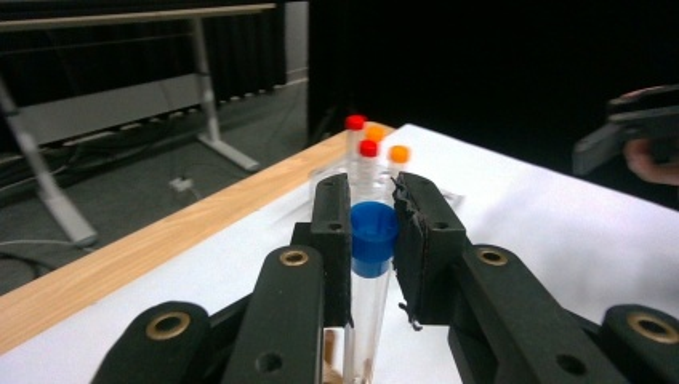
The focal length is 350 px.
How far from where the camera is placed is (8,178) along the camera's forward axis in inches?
60.13

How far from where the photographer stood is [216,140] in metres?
1.889

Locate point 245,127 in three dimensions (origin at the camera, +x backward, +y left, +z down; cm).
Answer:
(-215.7, 58.2, -40.6)

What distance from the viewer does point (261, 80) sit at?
8.459 feet

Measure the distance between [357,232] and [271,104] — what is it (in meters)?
2.539

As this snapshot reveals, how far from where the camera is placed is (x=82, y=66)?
1.581 meters

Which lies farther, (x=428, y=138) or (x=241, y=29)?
(x=241, y=29)

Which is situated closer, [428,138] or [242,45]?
[428,138]

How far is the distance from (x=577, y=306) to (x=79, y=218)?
1572 mm

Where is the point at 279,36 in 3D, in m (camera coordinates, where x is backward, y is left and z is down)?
(-2.505, 0.435, -1.133)

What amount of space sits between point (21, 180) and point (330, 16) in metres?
1.520

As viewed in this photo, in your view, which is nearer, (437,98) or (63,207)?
(437,98)

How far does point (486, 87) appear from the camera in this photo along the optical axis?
3.301ft

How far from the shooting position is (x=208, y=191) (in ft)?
5.169

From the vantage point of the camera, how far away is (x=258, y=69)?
2.504 metres

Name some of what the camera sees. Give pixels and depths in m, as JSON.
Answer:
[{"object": "blue cap", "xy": [372, 234], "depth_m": 0.094}]

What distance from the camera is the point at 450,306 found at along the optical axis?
3.03 inches

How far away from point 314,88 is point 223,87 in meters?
1.035
